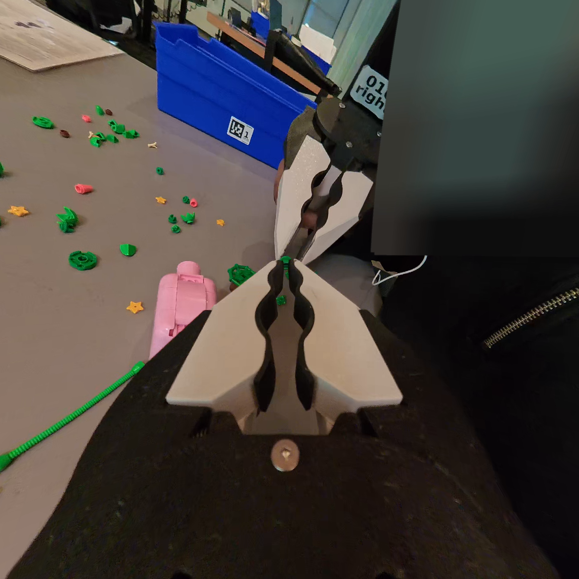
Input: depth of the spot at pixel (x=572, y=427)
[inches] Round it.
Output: About 6 inches.
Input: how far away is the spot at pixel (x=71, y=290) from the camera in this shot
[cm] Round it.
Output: The depth is 17 centimetres.
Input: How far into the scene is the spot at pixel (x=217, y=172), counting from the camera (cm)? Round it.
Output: That's 36 centimetres.
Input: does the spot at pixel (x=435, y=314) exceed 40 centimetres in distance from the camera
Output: no
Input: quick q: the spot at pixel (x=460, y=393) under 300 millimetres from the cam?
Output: yes
